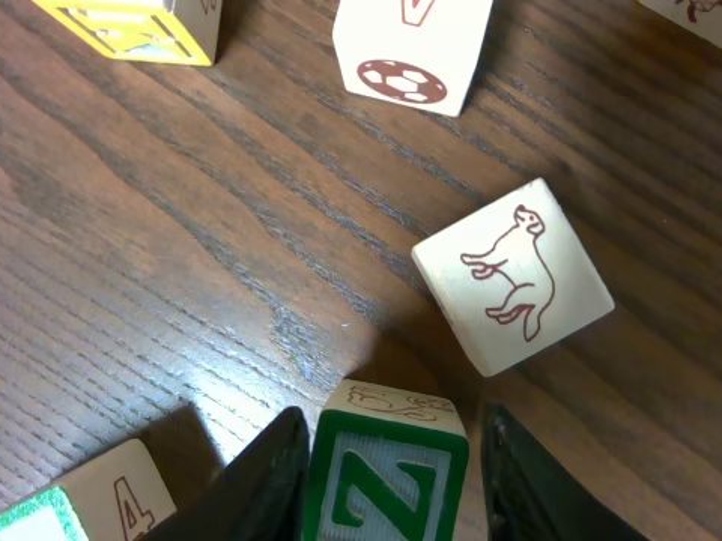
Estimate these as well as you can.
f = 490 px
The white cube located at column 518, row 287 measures 3.0 cm across.
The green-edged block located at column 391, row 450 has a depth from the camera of 8.5 cm.
